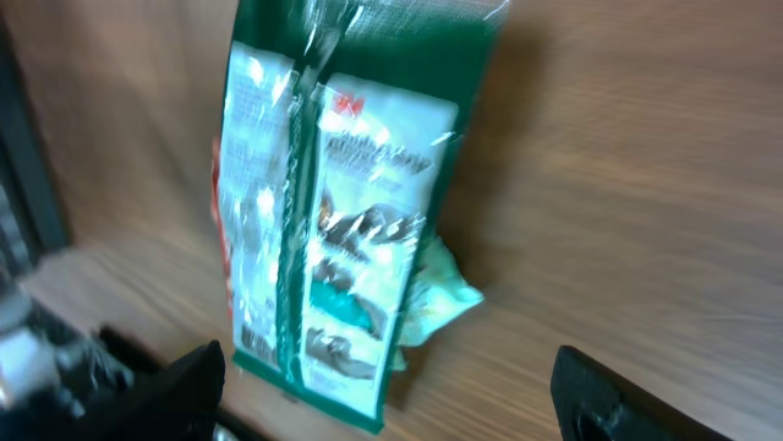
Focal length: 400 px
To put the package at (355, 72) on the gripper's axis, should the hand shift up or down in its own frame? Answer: up
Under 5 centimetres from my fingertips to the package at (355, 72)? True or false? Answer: false
